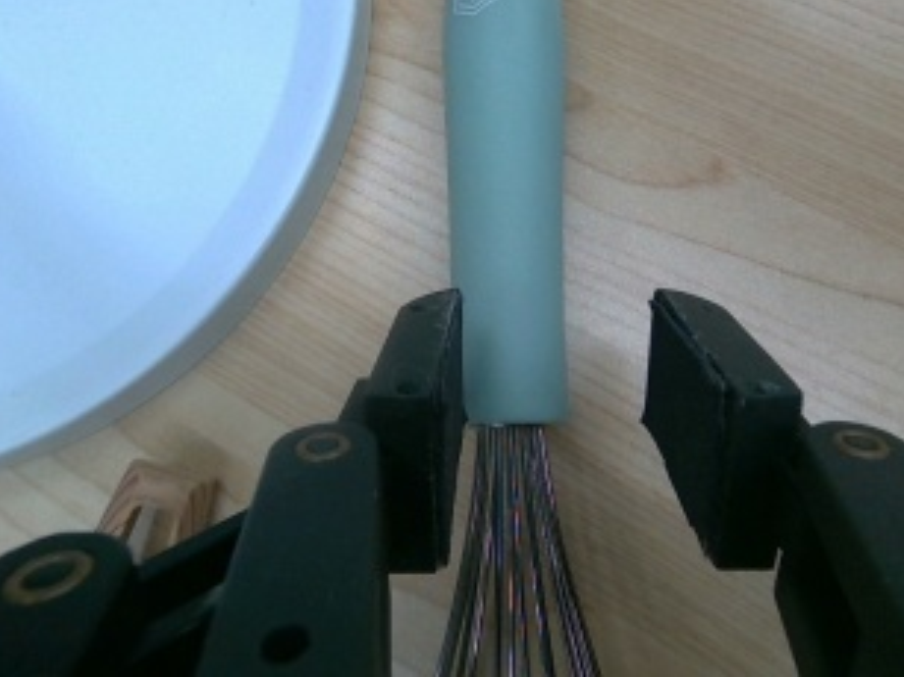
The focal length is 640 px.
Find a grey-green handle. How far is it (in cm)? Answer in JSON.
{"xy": [502, 19], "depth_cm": 10.3}
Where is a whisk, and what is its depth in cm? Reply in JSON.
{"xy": [496, 198], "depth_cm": 10.1}
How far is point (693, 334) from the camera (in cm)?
8.6
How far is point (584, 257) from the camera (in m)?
0.139
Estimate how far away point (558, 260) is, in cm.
10.8
